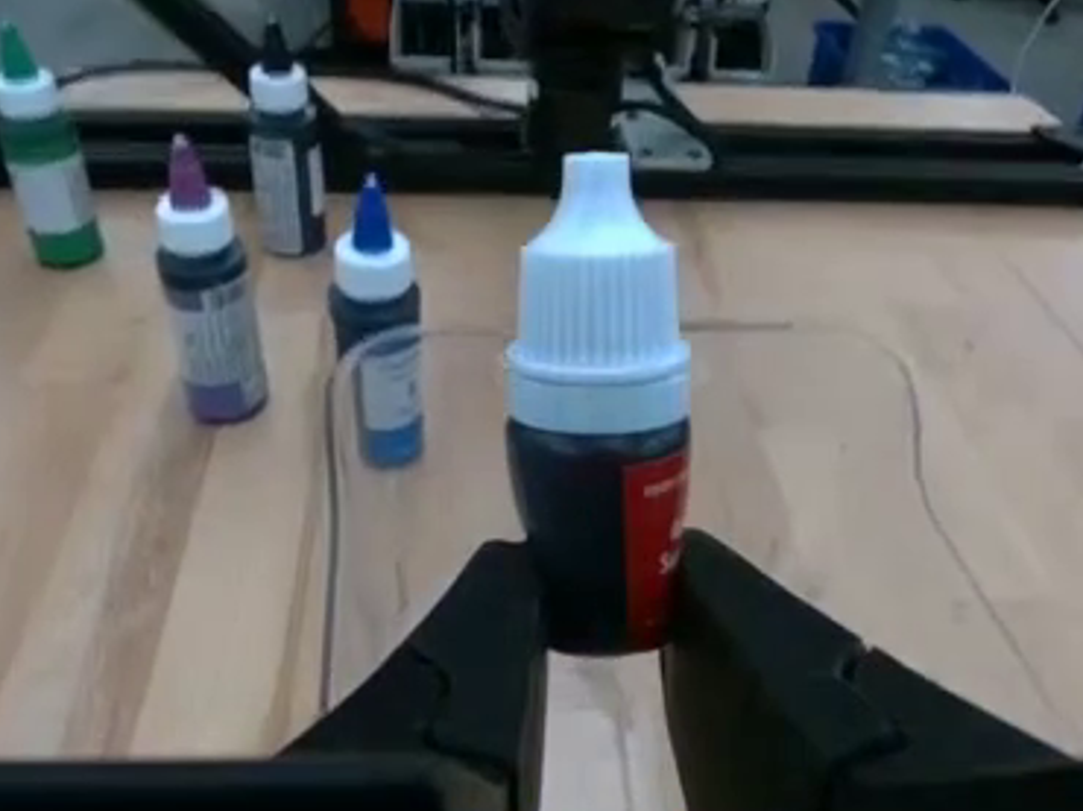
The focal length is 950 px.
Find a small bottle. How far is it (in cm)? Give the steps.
Location: (39, 136)
Edges: (10, 23), (70, 264)
Size in pixels = √((70 − 10)² + (264 − 23)²) = 248 px
True size ≈ 11.6 cm
Depth = focal length × true size ÷ size in pixels = 950 × 11.6 ÷ 248 = 44.4 cm
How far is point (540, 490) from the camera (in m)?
0.097
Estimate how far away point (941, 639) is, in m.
0.328
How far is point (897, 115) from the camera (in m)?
0.669
